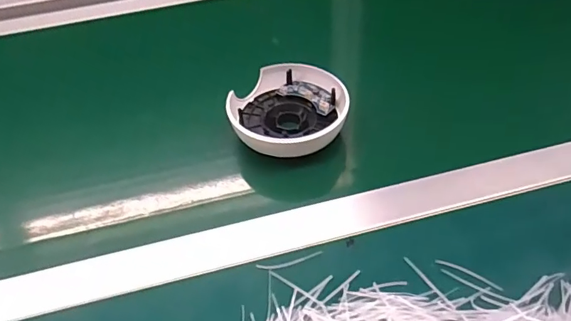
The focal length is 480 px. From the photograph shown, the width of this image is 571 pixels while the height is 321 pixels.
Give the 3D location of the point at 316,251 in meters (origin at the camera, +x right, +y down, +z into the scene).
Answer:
(0.025, 0.074, 0.390)

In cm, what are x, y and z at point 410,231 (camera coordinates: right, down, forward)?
(10.3, 5.9, 39.5)

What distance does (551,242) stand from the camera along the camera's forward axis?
0.384 meters

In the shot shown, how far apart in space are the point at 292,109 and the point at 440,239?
19.8cm

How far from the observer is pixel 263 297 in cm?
36.2

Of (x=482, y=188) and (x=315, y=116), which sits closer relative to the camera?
(x=482, y=188)

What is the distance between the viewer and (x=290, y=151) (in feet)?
1.514

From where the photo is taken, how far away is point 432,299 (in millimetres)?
352

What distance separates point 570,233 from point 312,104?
255mm

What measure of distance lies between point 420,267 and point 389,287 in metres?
0.033

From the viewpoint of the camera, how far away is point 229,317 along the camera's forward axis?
353 millimetres

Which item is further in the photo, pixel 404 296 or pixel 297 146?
pixel 297 146

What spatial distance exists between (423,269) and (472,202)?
8.7cm

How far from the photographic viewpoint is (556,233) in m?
0.390

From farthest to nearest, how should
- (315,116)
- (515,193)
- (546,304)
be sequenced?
1. (315,116)
2. (515,193)
3. (546,304)

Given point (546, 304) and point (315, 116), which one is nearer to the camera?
point (546, 304)

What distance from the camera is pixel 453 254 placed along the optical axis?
1.246 ft

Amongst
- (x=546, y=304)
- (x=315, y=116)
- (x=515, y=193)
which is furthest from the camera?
(x=315, y=116)

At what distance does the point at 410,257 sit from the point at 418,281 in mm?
21

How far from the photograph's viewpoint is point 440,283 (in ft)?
1.185

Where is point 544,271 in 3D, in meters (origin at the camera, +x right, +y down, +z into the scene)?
(0.197, 0.085, 0.363)

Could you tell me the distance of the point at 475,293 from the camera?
0.354 metres

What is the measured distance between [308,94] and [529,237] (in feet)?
0.800
